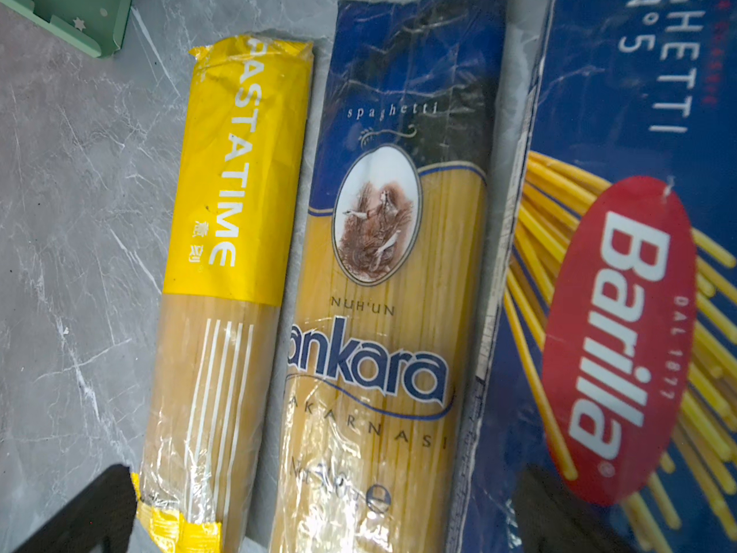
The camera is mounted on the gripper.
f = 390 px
Of the spot at 535,87 and the spot at 137,350, nearest the camera position is the spot at 535,87.
In this photo, of the spot at 487,267 and the spot at 232,41, the more distant one is the spot at 232,41.
Of the spot at 731,498 and the spot at 320,56, the one farther from the camera is the spot at 320,56.
The spot at 638,77 sits 0.121 meters from the camera.
